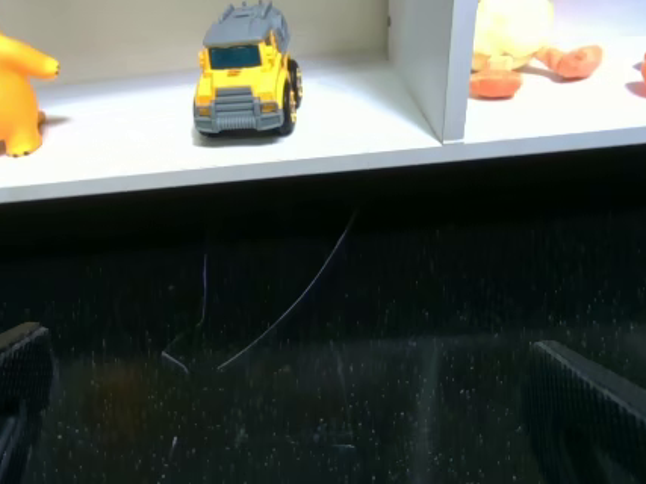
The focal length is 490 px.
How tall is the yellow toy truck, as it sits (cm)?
6.6

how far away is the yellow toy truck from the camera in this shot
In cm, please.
28.9

